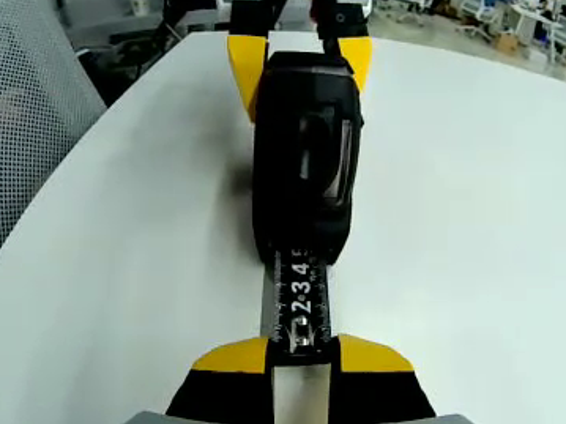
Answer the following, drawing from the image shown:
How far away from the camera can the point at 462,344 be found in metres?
0.13

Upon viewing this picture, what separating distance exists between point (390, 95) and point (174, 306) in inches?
11.17

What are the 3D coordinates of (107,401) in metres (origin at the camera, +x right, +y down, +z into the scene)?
(-0.072, 0.079, 0.108)

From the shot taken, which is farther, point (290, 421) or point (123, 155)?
point (123, 155)

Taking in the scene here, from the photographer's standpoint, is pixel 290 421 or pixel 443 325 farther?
pixel 443 325

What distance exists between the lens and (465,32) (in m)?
3.62

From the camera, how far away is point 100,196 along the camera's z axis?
195 millimetres

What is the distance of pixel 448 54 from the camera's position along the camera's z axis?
47.4 cm

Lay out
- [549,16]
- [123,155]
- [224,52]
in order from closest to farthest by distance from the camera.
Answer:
[123,155] → [224,52] → [549,16]

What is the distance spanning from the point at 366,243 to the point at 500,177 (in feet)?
0.45

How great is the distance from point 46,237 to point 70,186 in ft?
0.16

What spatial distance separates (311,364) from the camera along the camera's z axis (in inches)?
4.72

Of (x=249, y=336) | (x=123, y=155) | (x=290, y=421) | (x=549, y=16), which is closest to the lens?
(x=290, y=421)

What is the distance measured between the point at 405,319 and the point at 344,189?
0.218 feet

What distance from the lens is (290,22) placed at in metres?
0.92

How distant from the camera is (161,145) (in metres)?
0.24

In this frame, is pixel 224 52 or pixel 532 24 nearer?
pixel 224 52

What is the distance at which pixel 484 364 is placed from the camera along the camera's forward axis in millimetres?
121

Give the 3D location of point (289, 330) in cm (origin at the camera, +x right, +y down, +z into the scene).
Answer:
(0.2, 4.7, 12.6)

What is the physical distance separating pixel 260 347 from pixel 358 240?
0.309ft

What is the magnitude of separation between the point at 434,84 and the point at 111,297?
0.39 metres

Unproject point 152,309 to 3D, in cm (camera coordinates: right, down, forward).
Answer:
(-6.0, 4.6, 14.2)

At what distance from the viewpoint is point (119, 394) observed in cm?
11.1
